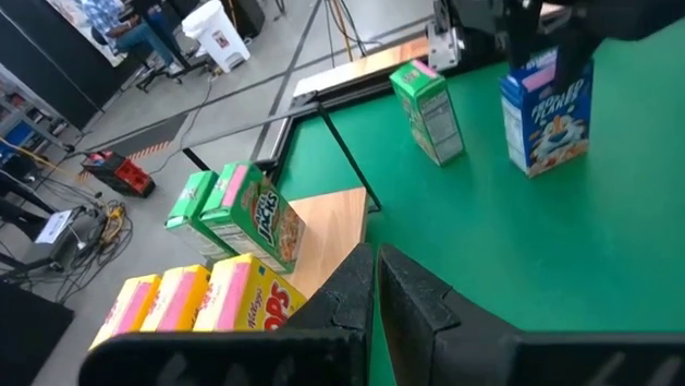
which is nearer, the spot at (x=247, y=86) or the spot at (x=635, y=277)
spot at (x=635, y=277)
Quick one: depth of the spot at (x=101, y=48)? Report lengths in metres.
4.99
What's the distance to the spot at (x=143, y=154) from the camera position? Report lengths in metres.
3.38
Would you say the spot at (x=109, y=245) lies more than 2 meters from where the camera is?
yes
Depth reading at the spot at (x=182, y=185)? Report lengths in metres.
2.64
Let me know the depth of the spot at (x=130, y=166). Report lengths in metres.
2.70
